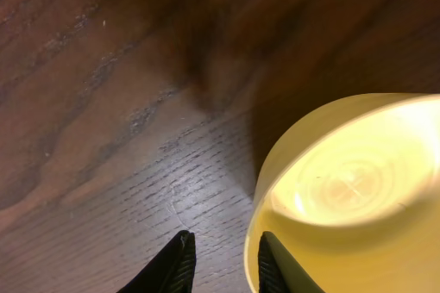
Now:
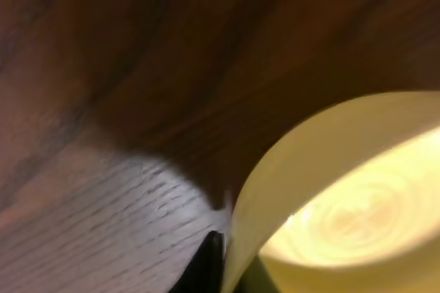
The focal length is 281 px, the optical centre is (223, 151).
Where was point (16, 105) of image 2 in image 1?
[105, 108]
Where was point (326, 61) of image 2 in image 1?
[315, 80]
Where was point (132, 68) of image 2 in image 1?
[185, 84]
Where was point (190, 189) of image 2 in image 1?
[218, 169]
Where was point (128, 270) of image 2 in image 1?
[170, 231]
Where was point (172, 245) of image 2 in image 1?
[204, 212]
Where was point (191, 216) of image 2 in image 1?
[218, 190]
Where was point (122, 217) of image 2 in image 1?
[169, 189]
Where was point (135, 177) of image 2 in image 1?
[180, 160]
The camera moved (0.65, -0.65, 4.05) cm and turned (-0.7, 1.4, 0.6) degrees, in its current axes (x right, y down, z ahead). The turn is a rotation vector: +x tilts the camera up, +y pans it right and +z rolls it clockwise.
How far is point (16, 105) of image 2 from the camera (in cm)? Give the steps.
Match in image 1: (105, 108)
Lens distortion: small
With the camera's turn undone = (105, 108) rotated by (0.7, -1.4, -0.6) degrees = (96, 105)
Shift in x = 96 - 16 = 80 px
Pixels from centre = 96 - 223 = -127 px
Depth = (focal length · move right - pixels from centre · move ahead) / shift = (281 · 0.65 - (-127) · 4.05) / 80 = (182.65 - (-514.35)) / 80 = 697 / 80 = 8.7 cm
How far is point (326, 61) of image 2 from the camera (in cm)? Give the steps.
Match in image 1: (315, 80)
Lens distortion: small
With the camera's turn undone = (315, 80) rotated by (0.7, -1.4, -0.6) degrees = (307, 76)
Shift in x = 307 - 326 = -19 px
Pixels from centre = 307 - 223 = 84 px
Depth = (focal length · move right - pixels from centre · move ahead) / shift = (281 · 0.65 - 84 · 4.05) / (-19) = (182.65 - 340.2) / (-19) = -157.55 / (-19) = 8.3 cm
